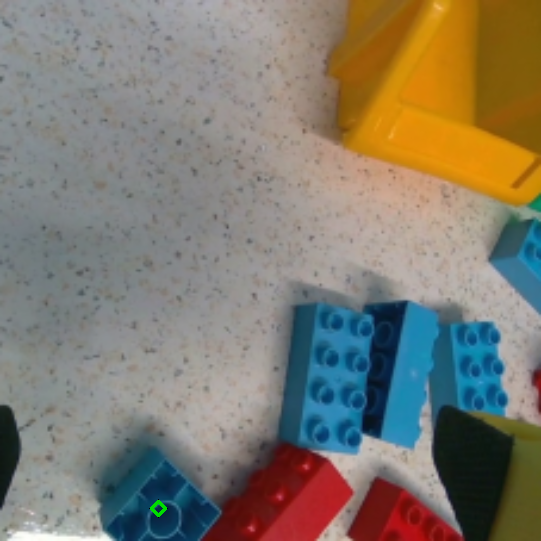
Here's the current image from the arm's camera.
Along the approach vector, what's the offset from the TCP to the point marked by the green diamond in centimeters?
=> Around 3.9 cm to go.
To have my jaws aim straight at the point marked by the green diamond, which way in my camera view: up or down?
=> Down, in the image.
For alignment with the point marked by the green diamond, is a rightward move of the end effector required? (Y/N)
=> N
